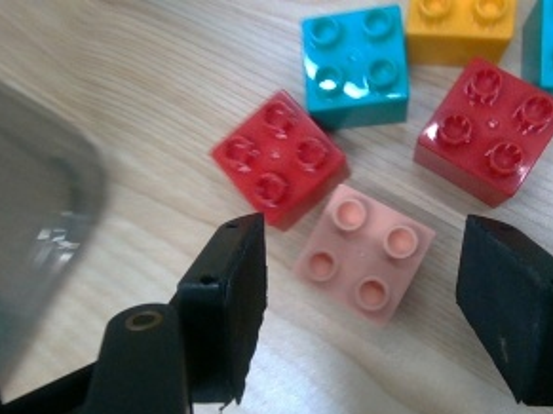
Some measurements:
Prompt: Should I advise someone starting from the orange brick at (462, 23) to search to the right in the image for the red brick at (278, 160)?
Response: No

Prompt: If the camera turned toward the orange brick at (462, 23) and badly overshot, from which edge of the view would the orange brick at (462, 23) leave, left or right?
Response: Left

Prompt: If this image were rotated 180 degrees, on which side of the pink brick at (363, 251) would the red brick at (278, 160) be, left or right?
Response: Right

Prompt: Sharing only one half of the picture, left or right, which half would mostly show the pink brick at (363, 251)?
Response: Right

